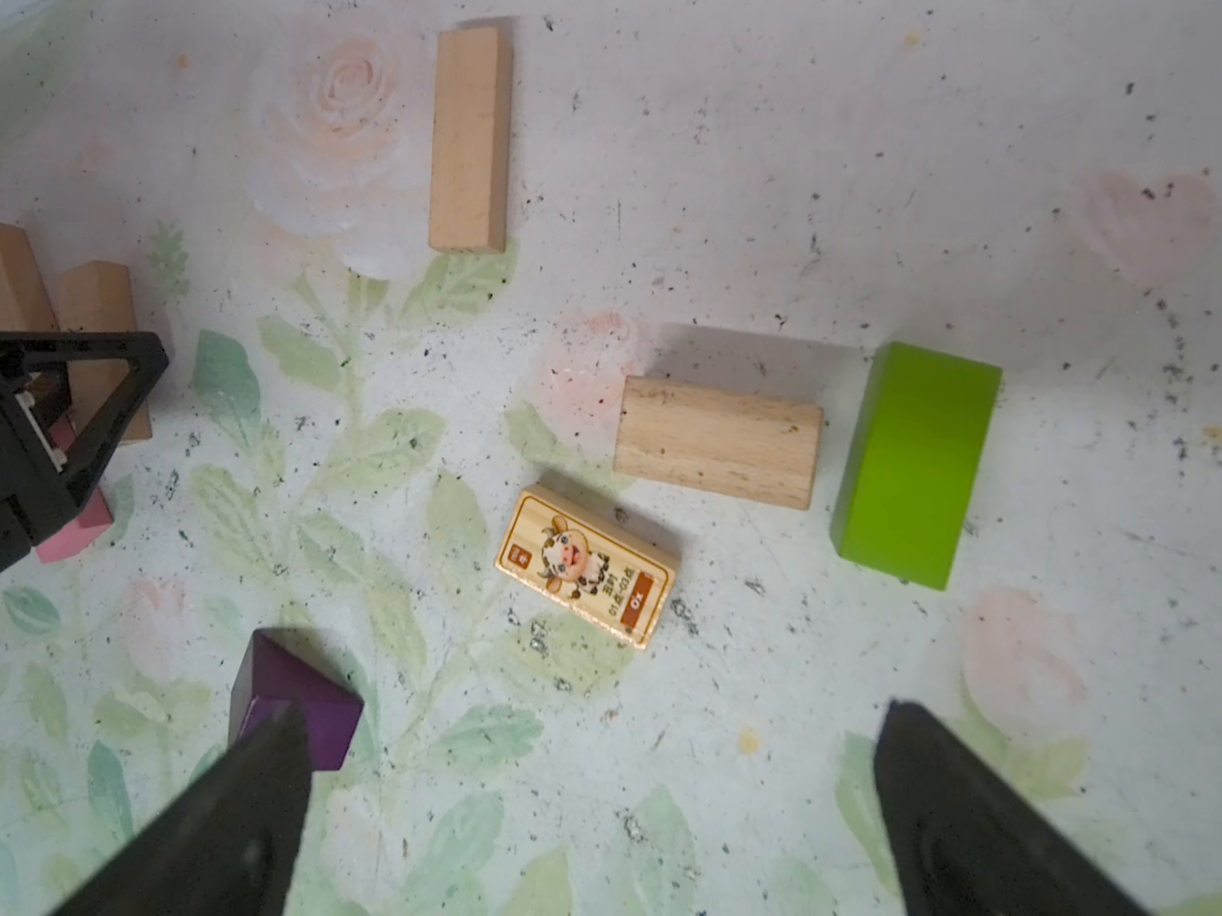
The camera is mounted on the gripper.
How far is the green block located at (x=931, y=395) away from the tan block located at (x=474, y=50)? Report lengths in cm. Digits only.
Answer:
18.8
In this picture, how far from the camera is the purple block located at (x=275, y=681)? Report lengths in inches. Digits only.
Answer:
9.8
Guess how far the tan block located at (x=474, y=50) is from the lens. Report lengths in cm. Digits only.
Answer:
23.6
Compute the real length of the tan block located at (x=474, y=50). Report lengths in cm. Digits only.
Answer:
7.7
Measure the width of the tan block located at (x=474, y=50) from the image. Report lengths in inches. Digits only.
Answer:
1.1
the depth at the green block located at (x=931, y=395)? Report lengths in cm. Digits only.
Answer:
18.1
